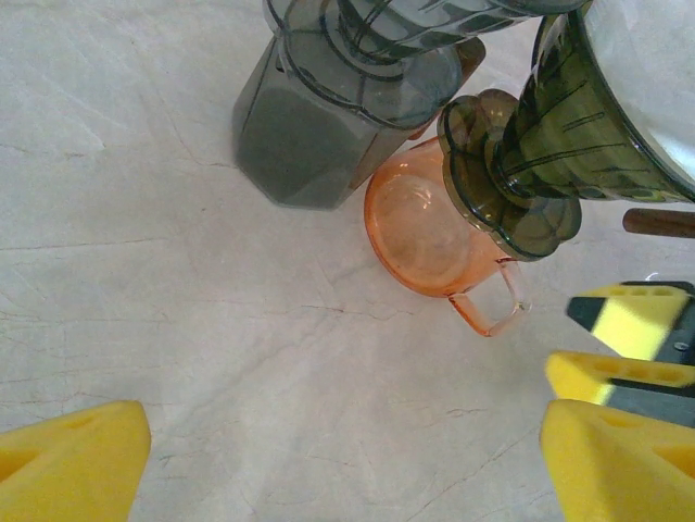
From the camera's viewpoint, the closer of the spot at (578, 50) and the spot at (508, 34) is the spot at (578, 50).
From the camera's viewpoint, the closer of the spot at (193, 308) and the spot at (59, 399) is the spot at (59, 399).
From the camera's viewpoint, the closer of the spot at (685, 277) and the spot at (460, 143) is the spot at (460, 143).
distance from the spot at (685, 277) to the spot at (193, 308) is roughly 49 centimeters
